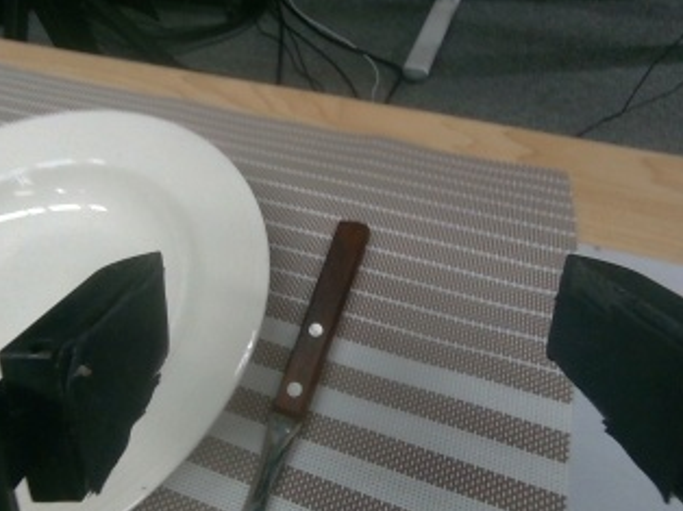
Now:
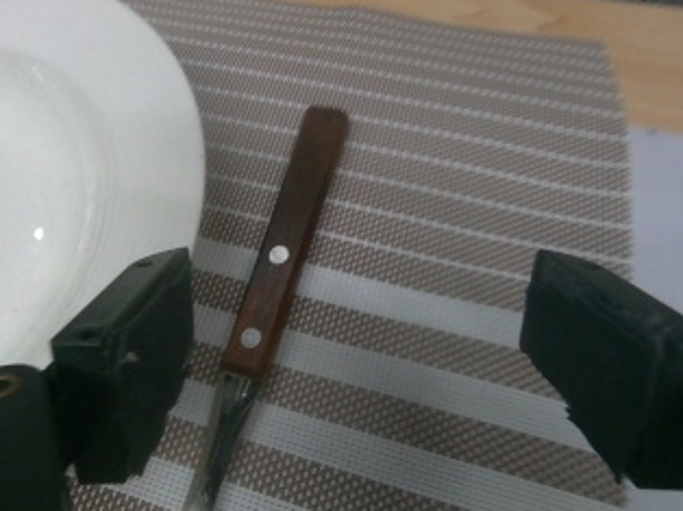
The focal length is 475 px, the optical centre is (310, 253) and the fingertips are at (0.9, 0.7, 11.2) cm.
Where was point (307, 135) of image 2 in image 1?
[338, 240]
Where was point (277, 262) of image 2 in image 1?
[314, 334]
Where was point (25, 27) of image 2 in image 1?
[144, 156]
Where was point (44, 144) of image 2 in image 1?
[148, 238]
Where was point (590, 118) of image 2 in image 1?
[553, 235]
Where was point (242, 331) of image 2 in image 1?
[288, 384]
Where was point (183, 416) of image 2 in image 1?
[242, 445]
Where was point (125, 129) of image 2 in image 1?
[207, 227]
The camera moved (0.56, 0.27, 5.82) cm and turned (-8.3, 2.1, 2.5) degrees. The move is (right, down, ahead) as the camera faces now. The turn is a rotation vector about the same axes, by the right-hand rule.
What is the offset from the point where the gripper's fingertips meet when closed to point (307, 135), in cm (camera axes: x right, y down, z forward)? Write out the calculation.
In image 1: (338, 240)
Lens distortion: small
With the camera's turn undone = (338, 240) rotated by (8.3, -2.1, -2.5) degrees = (319, 170)
Shift in y = 170 − 135 = 35 px
Pixels from centre = 170 − 253 = -83 px
Depth = (focal length × move down − pixels from centre × move ahead) / shift = (475 × 0.27 − (-83) × 5.82) / 35 = (128.25 − (-483.06)) / 35 = 611.31 / 35 = 17.5 cm
Right of the camera = (x − centre x) × depth / focal length = (307 − 310) × 17.5 / 475 = -0.1 cm
Down from the camera = (y − centre y) × depth / focal length = (135 − 253) × 17.5 / 475 = -4.3 cm
Offset = (right, down, depth) − fingertips = (-0.1, -4.3, 17.5) − (0.9, 0.7, 11.2) = (-1.0, -5.0, 6.3) cm
Would the fingertips close on that exact spot? no
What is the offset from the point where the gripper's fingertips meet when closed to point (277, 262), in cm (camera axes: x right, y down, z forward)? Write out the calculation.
In image 1: (314, 334)
Lens distortion: small
With the camera's turn undone = (314, 334) rotated by (8.3, -2.1, -2.5) degrees = (299, 265)
Shift in x = 299 − 277 = 22 px
Pixels from centre = 299 − 310 = -11 px
Depth = (focal length × move right − pixels from centre × move ahead) / shift = (475 × 0.56 − (-11) × 5.82) / 22 = (266 − (-64.02)) / 22 = 330.02 / 22 = 15.0 cm
Right of the camera = (x − centre x) × depth / focal length = (277 − 310) × 15.0 / 475 = -1.0 cm
Down from the camera = (y − centre y) × depth / focal length = (262 − 253) × 15.0 / 475 = 0.3 cm
Offset = (right, down, depth) − fingertips = (-1.0, 0.3, 15.0) − (0.9, 0.7, 11.2) = (-1.9, -0.4, 3.8) cm
Would the fingertips close on that exact spot? no
